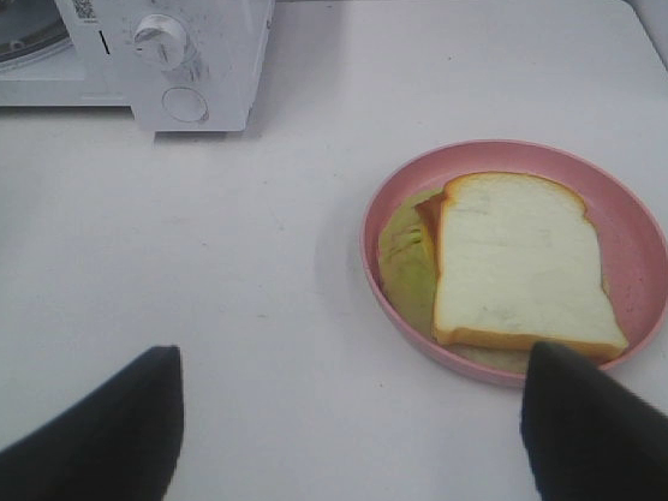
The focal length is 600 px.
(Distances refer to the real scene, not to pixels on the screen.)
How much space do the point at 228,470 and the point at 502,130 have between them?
14.27 inches

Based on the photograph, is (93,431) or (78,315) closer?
(93,431)

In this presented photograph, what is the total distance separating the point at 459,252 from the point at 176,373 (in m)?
0.289

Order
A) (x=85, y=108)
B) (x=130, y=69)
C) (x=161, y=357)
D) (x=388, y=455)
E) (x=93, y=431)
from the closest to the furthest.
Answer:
(x=93, y=431) < (x=161, y=357) < (x=388, y=455) < (x=130, y=69) < (x=85, y=108)

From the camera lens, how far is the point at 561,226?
392 mm

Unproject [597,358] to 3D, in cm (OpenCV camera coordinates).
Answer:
(15.5, 6.3, 35.2)

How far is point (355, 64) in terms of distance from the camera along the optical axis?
60.5 centimetres

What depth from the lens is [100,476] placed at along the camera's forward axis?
0.085 m

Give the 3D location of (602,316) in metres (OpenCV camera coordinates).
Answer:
(0.158, 0.039, 0.351)

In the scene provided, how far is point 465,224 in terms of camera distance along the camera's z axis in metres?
0.396

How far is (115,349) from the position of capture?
0.411 metres

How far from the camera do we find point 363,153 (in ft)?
1.707

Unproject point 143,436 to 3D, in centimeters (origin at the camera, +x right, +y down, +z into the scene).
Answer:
(-3.1, 3.0, 10.0)

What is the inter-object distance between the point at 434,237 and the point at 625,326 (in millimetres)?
136

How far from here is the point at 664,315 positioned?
375 millimetres

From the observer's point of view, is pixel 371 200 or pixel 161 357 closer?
pixel 161 357

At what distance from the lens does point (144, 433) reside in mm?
100

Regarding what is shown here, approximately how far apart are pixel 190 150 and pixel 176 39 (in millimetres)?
119

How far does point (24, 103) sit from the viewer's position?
1.684 ft

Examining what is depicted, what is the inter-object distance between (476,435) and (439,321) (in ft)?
0.235

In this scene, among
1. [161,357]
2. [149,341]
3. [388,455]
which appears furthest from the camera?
[149,341]

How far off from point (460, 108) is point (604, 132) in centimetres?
12.8
